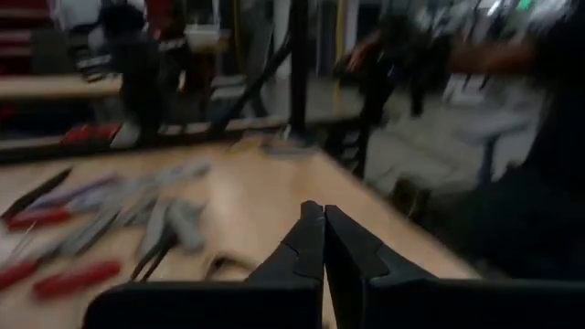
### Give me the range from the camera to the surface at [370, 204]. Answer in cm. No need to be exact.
47 centimetres

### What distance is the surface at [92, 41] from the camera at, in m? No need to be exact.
0.47 metres

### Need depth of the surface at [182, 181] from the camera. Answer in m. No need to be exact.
0.54 metres

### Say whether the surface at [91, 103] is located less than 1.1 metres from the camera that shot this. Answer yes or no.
no

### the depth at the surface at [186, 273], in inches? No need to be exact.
13 inches

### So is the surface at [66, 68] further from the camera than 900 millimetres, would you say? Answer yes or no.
yes

